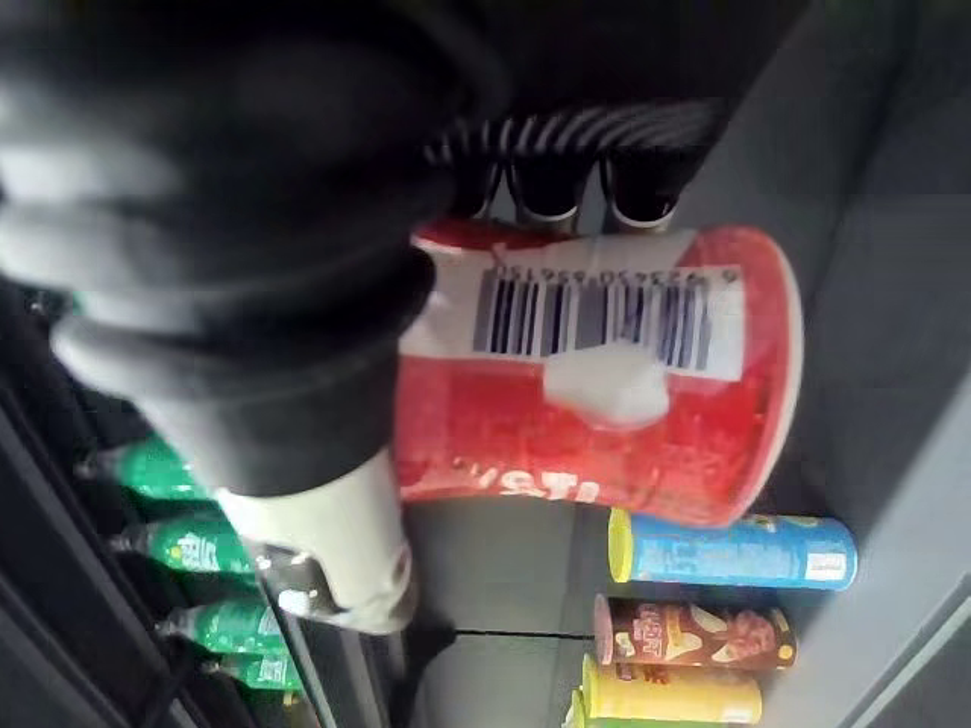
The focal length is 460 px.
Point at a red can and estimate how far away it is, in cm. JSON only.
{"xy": [607, 364], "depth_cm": 8.7}
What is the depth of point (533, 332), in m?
0.091
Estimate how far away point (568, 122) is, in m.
0.070
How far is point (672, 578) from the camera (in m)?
0.349
